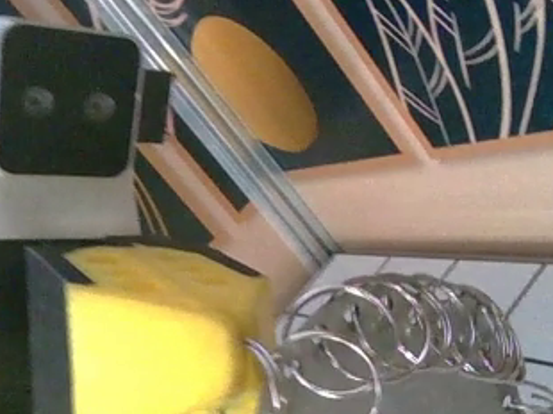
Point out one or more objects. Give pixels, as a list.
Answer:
- keyring (484,341)

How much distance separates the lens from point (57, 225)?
7.81 inches

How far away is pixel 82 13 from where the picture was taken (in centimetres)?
79.7

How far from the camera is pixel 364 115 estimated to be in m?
0.691

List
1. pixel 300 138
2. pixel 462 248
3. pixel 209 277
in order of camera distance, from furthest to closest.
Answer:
pixel 300 138
pixel 462 248
pixel 209 277

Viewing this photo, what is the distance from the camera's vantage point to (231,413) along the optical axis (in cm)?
13.5

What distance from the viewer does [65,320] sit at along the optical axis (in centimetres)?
14.0

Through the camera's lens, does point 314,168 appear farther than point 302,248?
No

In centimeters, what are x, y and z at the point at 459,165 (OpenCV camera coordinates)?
(15.9, -3.5, 65.2)

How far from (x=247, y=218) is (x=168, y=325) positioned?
76.1 centimetres

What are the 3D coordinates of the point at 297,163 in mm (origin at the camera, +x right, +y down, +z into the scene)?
(22, -50, 843)

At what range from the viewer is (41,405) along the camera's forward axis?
15.2 centimetres

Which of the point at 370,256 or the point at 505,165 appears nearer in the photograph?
the point at 505,165

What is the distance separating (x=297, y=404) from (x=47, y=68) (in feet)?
0.371

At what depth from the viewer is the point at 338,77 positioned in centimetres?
67.5

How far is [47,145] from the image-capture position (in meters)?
0.193

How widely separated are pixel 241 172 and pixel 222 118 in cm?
7.1

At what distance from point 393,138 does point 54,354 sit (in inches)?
22.51
